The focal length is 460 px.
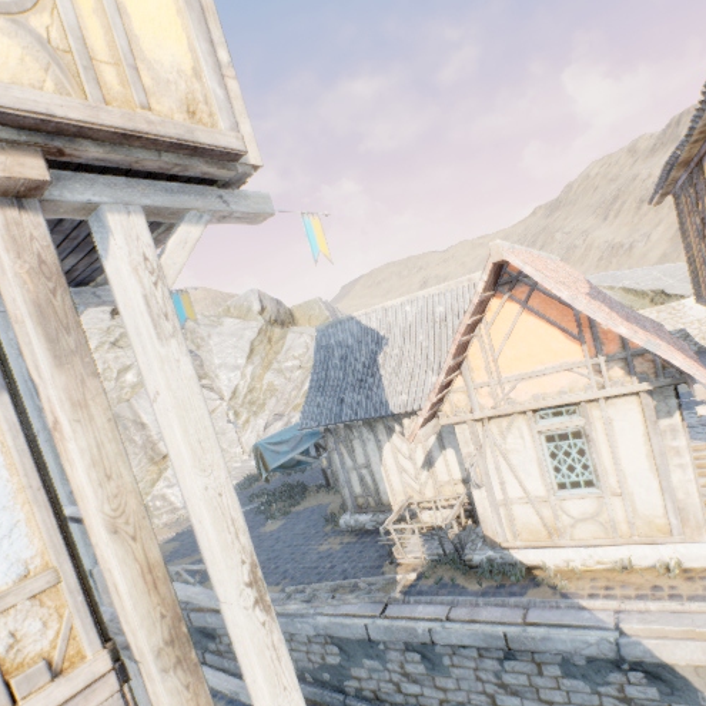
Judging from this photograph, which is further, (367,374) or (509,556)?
(367,374)

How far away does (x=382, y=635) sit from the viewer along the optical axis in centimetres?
867

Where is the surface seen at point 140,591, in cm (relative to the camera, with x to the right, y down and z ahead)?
(-126, 144, 276)

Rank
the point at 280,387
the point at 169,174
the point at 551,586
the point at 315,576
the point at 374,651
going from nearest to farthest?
the point at 169,174 → the point at 551,586 → the point at 374,651 → the point at 315,576 → the point at 280,387

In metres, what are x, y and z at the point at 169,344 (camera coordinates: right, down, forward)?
(-1.24, -0.04, 3.25)

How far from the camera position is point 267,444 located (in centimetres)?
1608

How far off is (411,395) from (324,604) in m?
5.47

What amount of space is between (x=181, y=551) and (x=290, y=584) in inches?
281

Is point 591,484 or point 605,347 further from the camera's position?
point 591,484

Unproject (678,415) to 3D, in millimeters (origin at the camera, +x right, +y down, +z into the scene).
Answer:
(5587, 1085, 7327)

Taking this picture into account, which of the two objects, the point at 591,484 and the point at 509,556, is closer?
the point at 591,484

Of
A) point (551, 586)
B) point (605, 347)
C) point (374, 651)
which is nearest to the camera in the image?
point (605, 347)

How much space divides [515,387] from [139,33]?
7.43 m

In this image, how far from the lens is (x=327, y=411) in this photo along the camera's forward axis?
543 inches

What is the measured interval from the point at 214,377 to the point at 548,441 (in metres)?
30.8

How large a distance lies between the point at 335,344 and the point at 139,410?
25.1 metres

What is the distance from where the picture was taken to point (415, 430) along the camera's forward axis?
856 cm

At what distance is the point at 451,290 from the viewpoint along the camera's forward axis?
1342 cm

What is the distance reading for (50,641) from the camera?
8.45ft

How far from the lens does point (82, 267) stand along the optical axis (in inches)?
197

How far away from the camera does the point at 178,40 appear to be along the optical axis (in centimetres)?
336

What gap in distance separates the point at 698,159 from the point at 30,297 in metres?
9.96

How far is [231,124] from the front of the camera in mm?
3490
